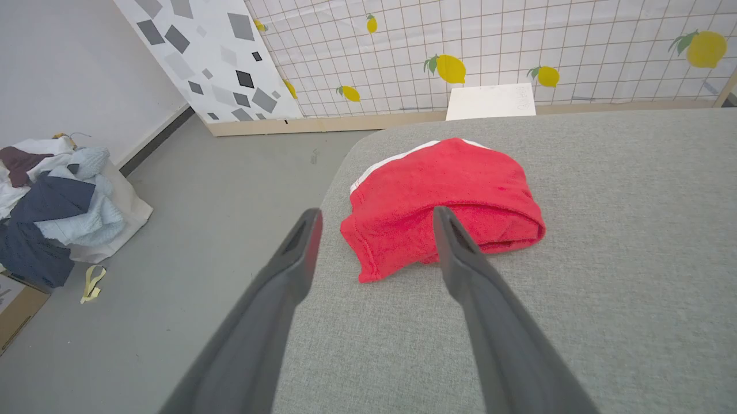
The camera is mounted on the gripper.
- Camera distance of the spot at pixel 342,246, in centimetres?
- It's about 31.2 cm away.
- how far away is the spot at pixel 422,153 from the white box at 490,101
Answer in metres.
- Best guess: 0.597 m.
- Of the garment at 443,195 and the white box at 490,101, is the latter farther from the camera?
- yep
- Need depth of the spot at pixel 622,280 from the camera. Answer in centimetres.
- Estimated at 20.2 cm.
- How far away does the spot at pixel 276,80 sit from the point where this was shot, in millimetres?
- That's 1008 mm.
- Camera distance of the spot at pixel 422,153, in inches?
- It's 11.2 in away.
